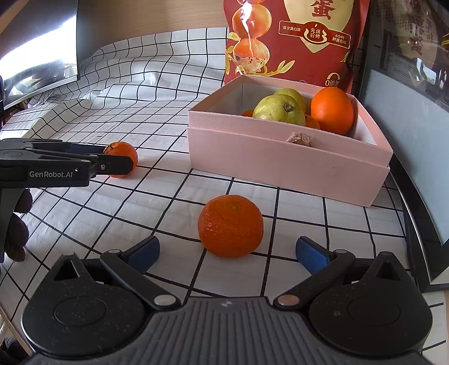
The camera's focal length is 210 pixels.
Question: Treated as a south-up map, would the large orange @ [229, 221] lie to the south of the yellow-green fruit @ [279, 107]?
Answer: no

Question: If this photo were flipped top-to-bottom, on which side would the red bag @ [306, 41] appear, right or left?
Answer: right

